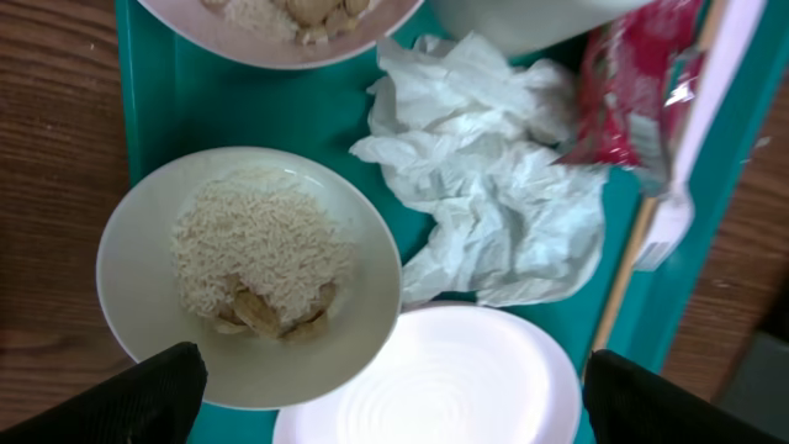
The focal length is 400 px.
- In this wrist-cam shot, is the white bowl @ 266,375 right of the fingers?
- No
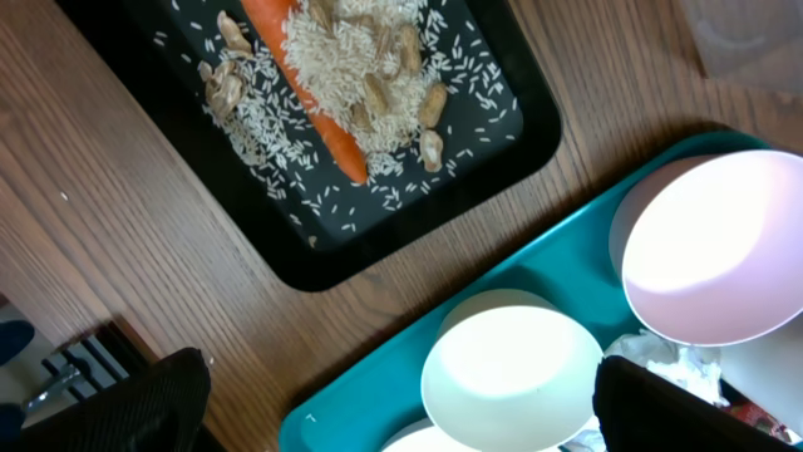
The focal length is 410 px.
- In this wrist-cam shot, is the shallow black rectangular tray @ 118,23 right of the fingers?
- No
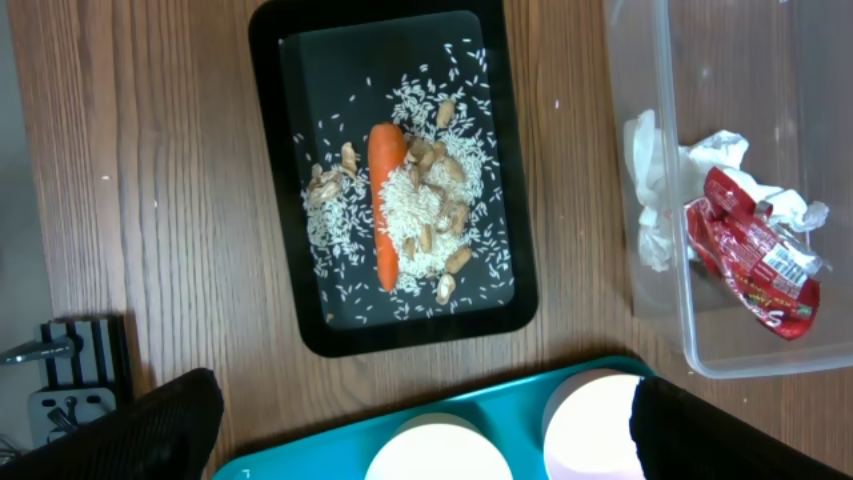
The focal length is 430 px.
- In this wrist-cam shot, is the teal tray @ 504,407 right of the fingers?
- Yes
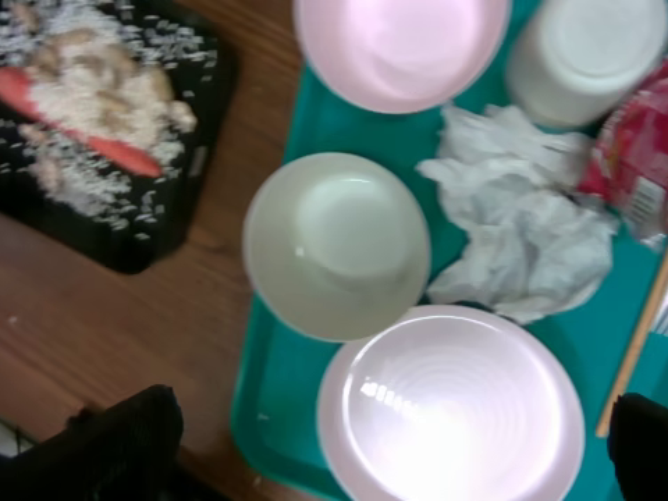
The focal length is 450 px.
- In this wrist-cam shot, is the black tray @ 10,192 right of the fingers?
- No
